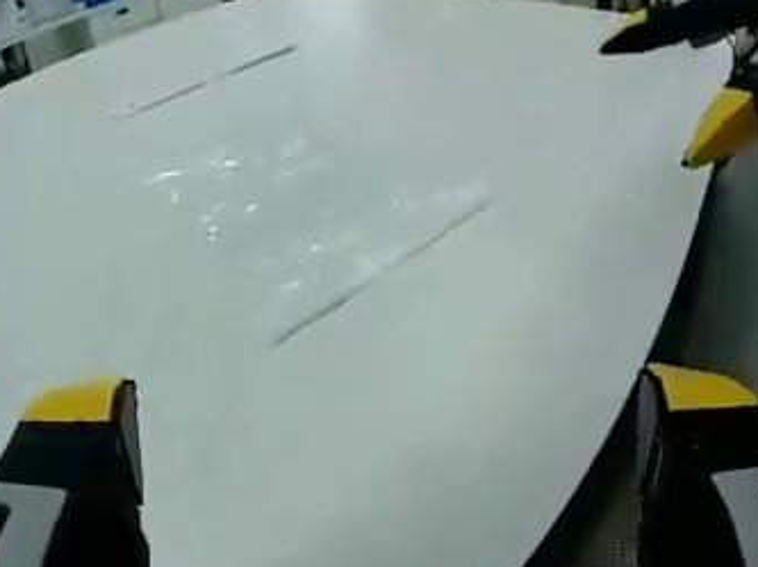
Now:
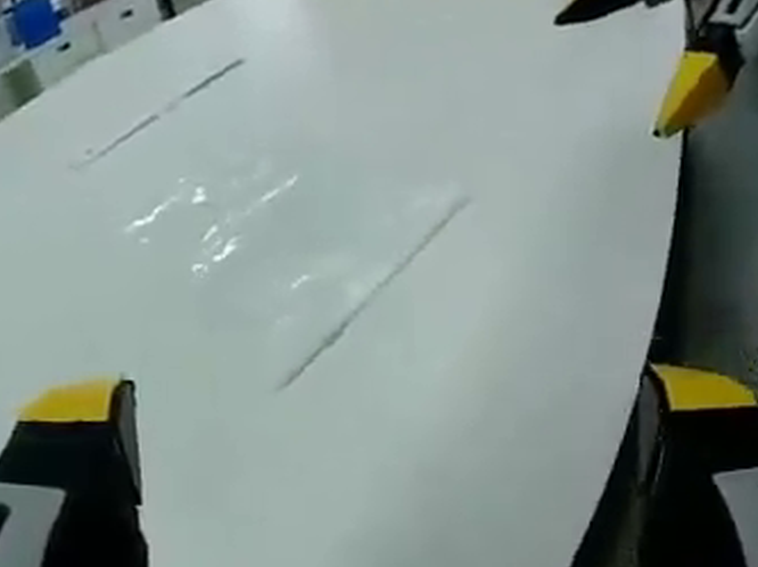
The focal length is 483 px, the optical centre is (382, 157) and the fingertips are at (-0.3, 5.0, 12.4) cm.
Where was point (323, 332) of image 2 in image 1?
[328, 299]
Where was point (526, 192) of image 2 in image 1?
[549, 202]
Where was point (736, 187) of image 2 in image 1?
[754, 223]
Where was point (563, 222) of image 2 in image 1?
[580, 233]
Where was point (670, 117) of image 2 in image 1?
[700, 147]
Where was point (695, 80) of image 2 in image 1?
[729, 115]
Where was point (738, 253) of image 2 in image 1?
[747, 284]
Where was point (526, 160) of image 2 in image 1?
[553, 174]
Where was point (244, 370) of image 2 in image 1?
[243, 327]
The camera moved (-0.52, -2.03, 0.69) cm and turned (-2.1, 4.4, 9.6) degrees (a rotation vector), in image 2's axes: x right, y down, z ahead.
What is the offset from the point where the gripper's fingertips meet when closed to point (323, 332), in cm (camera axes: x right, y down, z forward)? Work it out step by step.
In image 1: (328, 299)
Lens distortion: too large to triangulate
Depth by eye ≈ 24.7 cm
Right of the camera ≈ -3.2 cm
Down from the camera ≈ 9.4 cm
From the fingertips = (right, down, depth) − fingertips = (-3.2, 9.4, 24.7) − (-0.3, 5.0, 12.4) = (-2.9, 4.4, 12.3) cm
Is that point where the fingertips would close? no
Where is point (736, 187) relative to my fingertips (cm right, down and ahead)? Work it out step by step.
In image 1: (754, 223)
Lens distortion: too large to triangulate
Depth by eye ≈ 22.6 cm
Right of the camera ≈ 20.7 cm
Down from the camera ≈ 1.8 cm
From the fingertips = (right, down, depth) − fingertips = (20.7, 1.8, 22.6) − (-0.3, 5.0, 12.4) = (21.0, -3.2, 10.2) cm
Is that point where the fingertips would close? no
